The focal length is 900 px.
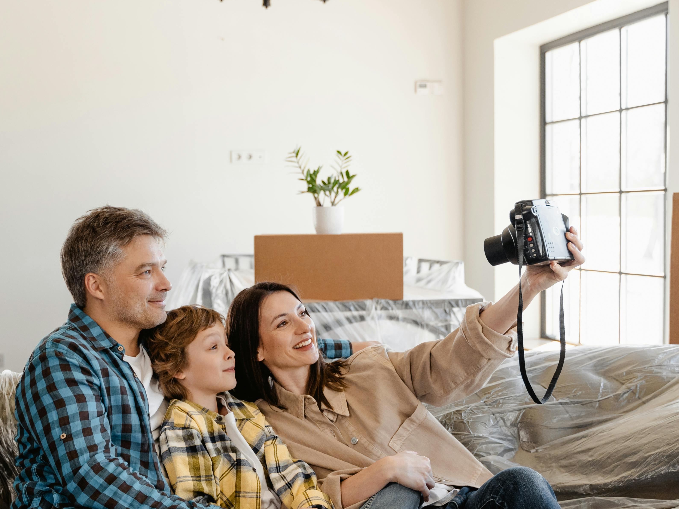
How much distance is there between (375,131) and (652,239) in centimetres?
159

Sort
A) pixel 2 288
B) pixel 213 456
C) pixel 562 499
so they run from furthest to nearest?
pixel 2 288
pixel 562 499
pixel 213 456

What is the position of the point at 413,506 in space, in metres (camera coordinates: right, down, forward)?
(0.13, 0.44, 1.57)

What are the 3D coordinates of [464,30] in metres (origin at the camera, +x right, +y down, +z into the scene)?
(0.64, -1.17, 4.81)

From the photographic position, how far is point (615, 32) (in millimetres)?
3912

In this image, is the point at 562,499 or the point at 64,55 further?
the point at 64,55

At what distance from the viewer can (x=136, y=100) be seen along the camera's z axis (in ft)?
14.3

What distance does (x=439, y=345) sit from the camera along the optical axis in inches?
67.9

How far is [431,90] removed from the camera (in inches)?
188

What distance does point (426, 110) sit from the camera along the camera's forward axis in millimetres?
4781

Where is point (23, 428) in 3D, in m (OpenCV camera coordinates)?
(-0.52, 0.29, 1.43)

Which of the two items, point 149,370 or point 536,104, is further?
point 536,104

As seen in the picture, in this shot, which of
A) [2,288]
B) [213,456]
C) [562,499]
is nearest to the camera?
[213,456]

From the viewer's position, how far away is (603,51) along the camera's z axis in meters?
4.01

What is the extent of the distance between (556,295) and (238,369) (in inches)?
119

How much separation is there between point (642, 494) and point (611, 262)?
7.39 feet

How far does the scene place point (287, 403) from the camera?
66.9 inches

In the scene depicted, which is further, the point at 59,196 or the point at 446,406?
the point at 59,196

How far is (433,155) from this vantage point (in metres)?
4.80

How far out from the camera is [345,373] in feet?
5.81

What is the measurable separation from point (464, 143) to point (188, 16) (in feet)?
5.14

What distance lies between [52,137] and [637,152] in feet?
8.65

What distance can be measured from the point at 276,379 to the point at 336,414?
13 cm
